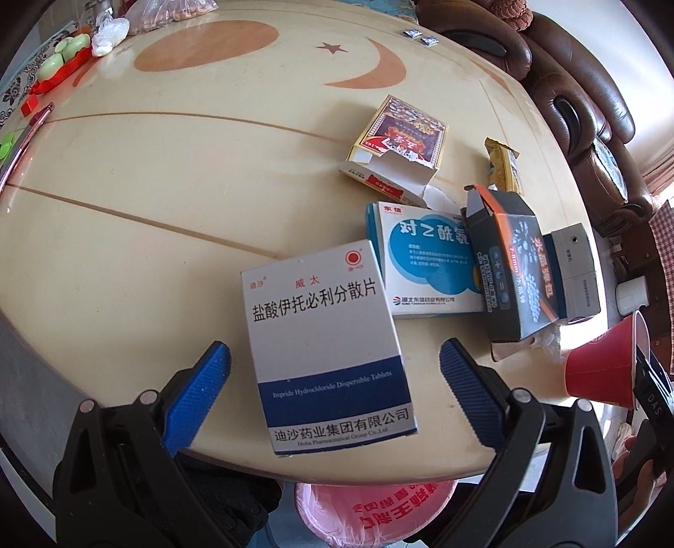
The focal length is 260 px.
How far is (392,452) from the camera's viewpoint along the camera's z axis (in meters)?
0.119

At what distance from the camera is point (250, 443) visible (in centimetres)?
10.6

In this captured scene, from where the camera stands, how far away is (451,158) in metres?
0.204

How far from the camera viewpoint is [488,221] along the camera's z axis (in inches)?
4.88

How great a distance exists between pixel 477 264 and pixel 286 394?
126mm

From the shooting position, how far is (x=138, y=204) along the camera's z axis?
13.0 centimetres

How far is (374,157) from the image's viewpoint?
0.154 metres

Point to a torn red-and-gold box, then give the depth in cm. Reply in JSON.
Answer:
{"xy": [396, 143], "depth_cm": 16.0}

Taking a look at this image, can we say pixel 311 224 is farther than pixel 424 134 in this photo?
No

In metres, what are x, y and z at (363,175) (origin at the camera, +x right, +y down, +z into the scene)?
(0.016, -0.059, 0.153)

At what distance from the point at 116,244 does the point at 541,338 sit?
30.2 cm

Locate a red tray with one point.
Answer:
(63, 59)

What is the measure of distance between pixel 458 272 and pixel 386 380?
0.256 feet

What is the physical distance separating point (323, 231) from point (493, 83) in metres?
0.513

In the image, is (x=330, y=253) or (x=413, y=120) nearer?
(x=330, y=253)

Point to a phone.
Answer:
(25, 139)

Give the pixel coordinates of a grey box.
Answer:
(575, 270)

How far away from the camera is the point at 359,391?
9.2 cm

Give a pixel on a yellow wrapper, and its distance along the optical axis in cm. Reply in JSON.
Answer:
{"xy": [501, 165], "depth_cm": 19.1}

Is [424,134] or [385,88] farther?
[385,88]

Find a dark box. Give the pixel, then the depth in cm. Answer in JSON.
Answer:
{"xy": [510, 270], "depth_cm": 11.5}

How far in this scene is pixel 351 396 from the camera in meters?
0.092

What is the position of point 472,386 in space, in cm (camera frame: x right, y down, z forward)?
(5.0, 4.3, 7.9)
